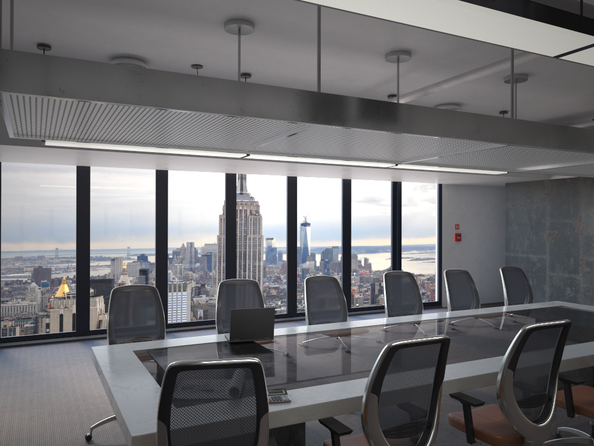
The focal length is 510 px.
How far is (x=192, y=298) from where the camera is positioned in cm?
836

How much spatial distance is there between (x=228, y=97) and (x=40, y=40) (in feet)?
9.28

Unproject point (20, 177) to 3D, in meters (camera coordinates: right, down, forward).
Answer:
(-3.89, -0.64, 7.25)

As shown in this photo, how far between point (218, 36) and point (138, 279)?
15.2 feet

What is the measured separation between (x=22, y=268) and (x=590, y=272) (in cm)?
894

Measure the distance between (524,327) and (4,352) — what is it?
657 cm

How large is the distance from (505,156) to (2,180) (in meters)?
6.48

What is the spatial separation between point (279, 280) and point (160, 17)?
224 inches

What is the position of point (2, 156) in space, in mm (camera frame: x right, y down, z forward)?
(-3650, -824, 6378)

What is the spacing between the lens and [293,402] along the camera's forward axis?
2.78 meters

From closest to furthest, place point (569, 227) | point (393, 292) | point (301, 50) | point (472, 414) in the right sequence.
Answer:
point (472, 414) < point (301, 50) < point (393, 292) < point (569, 227)

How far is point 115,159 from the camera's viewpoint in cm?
669

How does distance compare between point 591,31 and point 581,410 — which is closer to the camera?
point 591,31

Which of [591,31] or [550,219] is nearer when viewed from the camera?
[591,31]

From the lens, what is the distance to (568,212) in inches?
356

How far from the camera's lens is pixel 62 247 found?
7484 mm

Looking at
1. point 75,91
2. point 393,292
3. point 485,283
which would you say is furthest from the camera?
point 485,283

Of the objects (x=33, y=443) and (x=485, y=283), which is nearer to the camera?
(x=33, y=443)

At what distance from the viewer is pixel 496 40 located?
81.8 inches

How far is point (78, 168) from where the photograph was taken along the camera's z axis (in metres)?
7.57

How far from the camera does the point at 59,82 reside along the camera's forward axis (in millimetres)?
2396

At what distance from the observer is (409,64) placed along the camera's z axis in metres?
5.29

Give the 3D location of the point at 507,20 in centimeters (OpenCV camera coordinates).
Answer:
(76, -74, 187)
